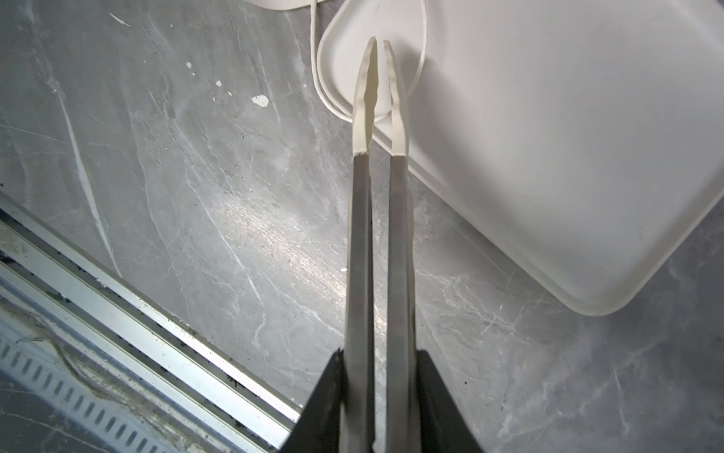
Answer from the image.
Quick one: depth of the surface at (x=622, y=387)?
The surface at (x=622, y=387) sits about 22.3 cm away.
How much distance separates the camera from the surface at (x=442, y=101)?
About 19.9 cm from the camera.
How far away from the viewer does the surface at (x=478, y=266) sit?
21.5 cm.
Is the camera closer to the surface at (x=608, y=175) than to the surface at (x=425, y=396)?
Nope
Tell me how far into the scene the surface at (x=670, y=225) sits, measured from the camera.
Looks like 20.4 cm.
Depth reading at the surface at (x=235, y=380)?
23.1 cm from the camera.
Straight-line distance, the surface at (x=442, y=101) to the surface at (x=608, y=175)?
I'd say 14.4 cm.
